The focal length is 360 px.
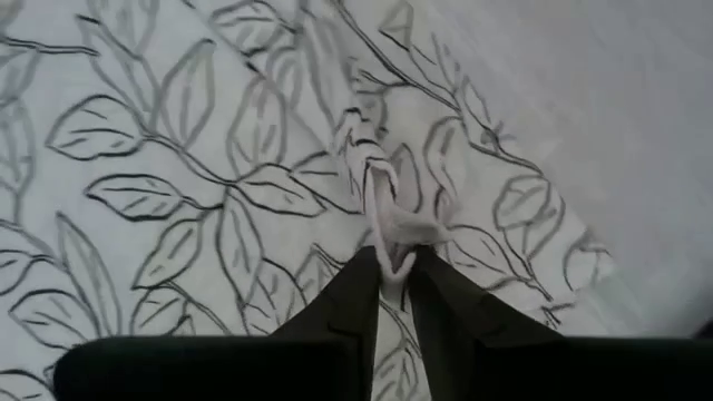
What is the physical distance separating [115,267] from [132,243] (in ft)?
0.05

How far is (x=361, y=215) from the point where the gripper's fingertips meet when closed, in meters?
0.07

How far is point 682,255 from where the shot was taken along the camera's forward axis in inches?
7.34

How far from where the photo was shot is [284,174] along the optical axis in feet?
0.59

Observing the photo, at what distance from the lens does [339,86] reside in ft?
0.59

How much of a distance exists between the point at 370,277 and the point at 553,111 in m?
0.15

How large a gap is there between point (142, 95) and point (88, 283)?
0.317 ft

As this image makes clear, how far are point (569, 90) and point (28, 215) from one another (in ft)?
0.91

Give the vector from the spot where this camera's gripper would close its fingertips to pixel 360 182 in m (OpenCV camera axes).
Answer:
(-0.010, -0.028, 0.062)

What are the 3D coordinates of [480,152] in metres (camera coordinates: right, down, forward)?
(0.061, -0.025, 0.182)

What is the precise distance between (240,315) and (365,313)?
0.440 feet

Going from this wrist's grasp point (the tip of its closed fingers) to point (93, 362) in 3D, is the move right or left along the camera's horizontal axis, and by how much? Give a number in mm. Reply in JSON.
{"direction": "left", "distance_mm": 37}

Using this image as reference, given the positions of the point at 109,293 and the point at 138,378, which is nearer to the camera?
the point at 138,378

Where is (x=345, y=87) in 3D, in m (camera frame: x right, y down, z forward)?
(-0.007, -0.057, 0.179)

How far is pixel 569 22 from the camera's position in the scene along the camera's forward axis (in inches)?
7.21

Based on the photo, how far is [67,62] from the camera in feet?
0.57

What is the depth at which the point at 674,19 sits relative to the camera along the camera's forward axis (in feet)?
0.61

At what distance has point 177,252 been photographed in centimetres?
17.8

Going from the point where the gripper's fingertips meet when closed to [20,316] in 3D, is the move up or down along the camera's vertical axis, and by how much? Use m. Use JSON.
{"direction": "down", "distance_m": 0.038}

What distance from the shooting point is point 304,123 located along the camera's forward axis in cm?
17.9

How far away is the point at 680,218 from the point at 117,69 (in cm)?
29.5

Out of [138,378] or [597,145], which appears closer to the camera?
[138,378]

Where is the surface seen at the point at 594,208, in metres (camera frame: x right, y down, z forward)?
(0.121, 0.003, 0.184)

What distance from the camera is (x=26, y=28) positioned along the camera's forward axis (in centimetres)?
17.4
